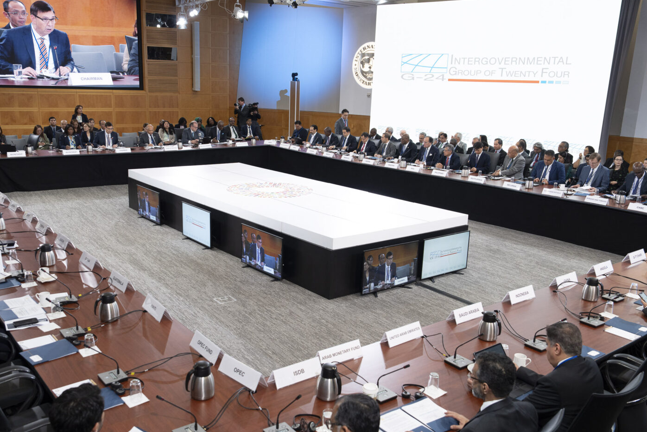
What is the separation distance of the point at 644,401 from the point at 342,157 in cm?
836

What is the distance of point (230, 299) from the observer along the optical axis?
5.69 m

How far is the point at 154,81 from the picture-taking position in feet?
49.5

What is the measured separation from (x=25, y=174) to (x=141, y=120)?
5.55 metres

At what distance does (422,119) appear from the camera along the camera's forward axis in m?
13.1

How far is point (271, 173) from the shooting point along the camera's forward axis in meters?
9.15

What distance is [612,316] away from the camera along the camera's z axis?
4.04m

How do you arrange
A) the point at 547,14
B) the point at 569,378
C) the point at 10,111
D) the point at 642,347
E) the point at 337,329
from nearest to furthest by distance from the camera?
1. the point at 569,378
2. the point at 642,347
3. the point at 337,329
4. the point at 547,14
5. the point at 10,111

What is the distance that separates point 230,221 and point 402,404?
4537mm

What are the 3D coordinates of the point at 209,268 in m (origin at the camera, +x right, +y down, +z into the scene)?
(-1.36, 0.62, 6.58)

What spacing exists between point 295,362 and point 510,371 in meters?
2.40

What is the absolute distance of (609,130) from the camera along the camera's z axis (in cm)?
1088

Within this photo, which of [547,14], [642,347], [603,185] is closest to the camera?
[642,347]

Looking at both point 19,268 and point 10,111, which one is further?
point 10,111

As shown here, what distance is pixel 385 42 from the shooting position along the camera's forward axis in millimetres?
13792

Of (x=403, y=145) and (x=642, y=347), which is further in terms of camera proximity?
(x=403, y=145)

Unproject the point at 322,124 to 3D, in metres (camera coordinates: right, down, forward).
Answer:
(-0.03, -2.68, 16.69)

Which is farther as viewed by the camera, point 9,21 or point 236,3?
point 236,3

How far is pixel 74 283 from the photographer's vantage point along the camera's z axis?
13.6 feet

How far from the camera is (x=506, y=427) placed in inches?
88.9

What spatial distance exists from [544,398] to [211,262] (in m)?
4.79

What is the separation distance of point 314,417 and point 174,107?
14139 mm

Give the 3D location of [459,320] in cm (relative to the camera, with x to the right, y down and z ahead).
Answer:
(92, 72, 381)
